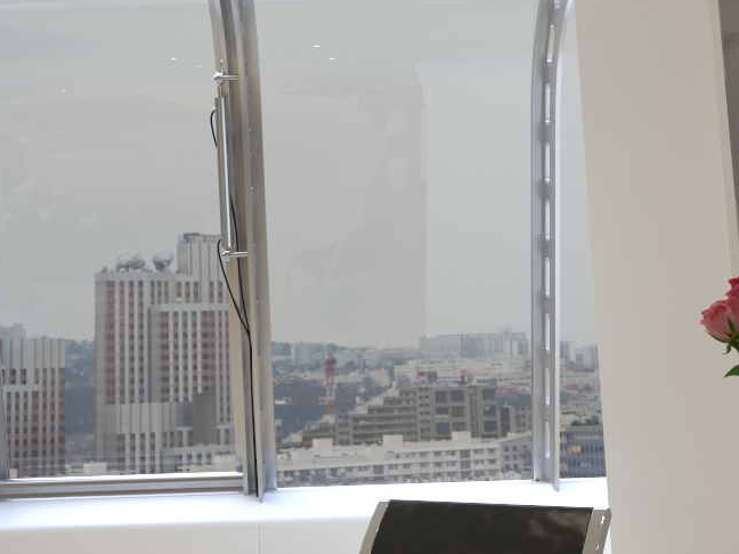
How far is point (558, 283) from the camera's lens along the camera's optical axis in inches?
201

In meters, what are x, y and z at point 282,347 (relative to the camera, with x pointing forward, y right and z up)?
(5.42, -0.47, -0.38)

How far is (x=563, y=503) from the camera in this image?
16.9 feet

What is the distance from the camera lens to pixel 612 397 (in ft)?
9.18

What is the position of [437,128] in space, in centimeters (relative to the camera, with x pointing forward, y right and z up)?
(526, 35, 77)

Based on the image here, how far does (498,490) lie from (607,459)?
256cm

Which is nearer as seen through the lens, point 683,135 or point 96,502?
point 683,135

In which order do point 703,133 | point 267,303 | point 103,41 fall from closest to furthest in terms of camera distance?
point 703,133, point 103,41, point 267,303

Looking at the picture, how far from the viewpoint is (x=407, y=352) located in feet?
17.9

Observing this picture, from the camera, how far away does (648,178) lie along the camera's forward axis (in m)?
2.61

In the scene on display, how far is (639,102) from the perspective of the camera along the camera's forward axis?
104 inches

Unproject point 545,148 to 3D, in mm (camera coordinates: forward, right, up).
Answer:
(5229, 906, 661)

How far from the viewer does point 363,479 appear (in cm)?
557

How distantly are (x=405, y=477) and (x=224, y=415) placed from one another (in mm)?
1048

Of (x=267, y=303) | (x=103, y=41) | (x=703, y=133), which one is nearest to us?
(x=703, y=133)

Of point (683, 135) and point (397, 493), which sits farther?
point (397, 493)

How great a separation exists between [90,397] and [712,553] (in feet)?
12.6

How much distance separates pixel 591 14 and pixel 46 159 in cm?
328

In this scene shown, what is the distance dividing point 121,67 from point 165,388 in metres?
1.71

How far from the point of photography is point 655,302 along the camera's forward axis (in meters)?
2.58

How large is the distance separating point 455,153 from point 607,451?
8.90 feet

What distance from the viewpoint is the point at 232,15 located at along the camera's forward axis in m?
4.89
